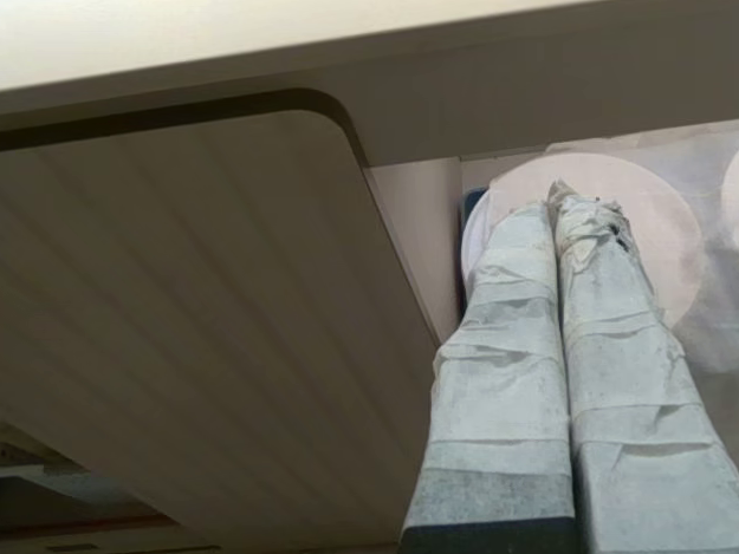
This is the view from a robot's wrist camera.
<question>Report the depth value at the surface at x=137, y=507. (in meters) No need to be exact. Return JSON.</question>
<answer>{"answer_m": 1.19}</answer>
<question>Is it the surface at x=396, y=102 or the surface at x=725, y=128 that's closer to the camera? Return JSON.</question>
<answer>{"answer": "surface at x=396, y=102"}</answer>
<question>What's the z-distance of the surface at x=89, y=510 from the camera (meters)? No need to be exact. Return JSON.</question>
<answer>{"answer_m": 1.21}</answer>
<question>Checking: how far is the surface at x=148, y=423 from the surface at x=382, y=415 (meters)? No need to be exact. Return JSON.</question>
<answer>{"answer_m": 0.22}</answer>
